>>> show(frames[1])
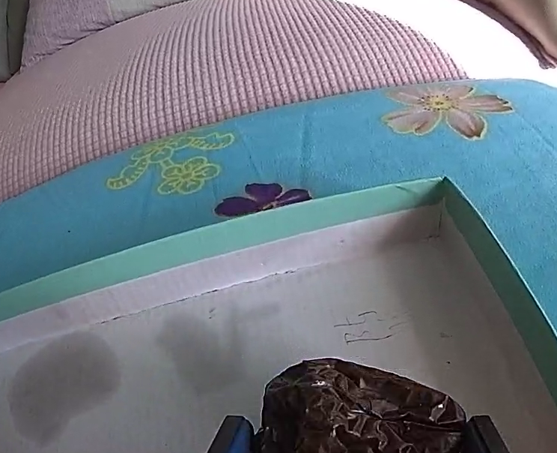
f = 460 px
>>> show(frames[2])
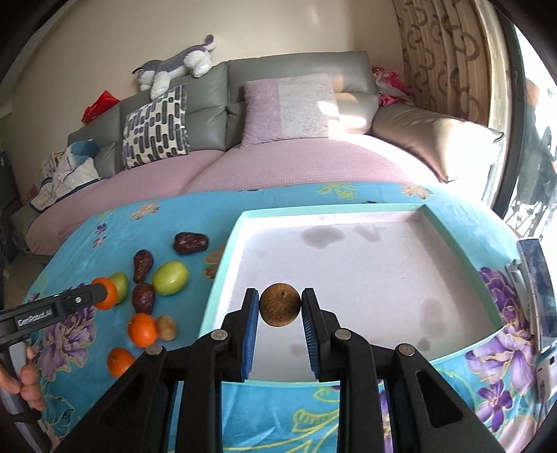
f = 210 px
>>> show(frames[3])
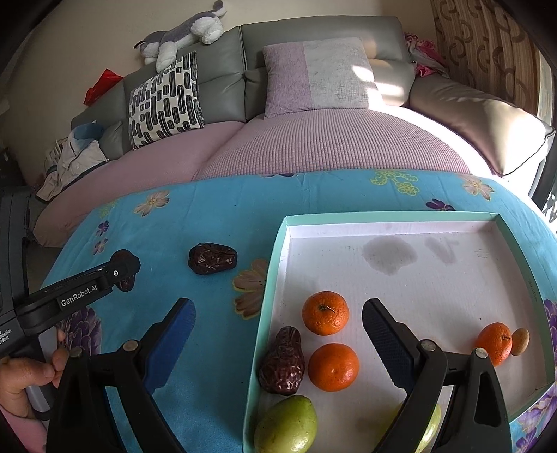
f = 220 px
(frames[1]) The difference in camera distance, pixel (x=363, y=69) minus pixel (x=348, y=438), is 10 in.
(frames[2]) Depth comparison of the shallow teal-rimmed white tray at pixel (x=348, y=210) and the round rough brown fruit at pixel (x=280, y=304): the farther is the shallow teal-rimmed white tray.
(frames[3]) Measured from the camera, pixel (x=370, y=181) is 12 in away.
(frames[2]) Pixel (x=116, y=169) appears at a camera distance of 41 in.
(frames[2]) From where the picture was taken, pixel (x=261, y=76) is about 33 in away.
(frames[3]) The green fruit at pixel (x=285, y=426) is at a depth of 3 in.
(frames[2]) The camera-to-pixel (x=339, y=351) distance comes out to 3 in.
